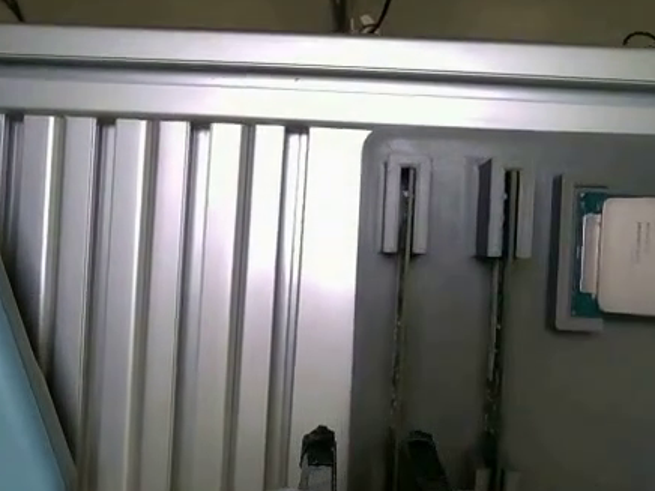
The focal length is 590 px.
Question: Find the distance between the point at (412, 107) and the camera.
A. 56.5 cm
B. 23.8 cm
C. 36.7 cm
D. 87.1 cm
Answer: B

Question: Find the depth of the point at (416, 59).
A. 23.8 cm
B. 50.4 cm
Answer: A

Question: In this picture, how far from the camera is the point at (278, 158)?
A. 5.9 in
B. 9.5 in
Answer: B

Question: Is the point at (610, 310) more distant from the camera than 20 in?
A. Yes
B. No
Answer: B

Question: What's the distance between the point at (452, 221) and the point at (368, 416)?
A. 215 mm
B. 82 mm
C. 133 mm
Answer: B

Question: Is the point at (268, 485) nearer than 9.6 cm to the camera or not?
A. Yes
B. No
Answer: B

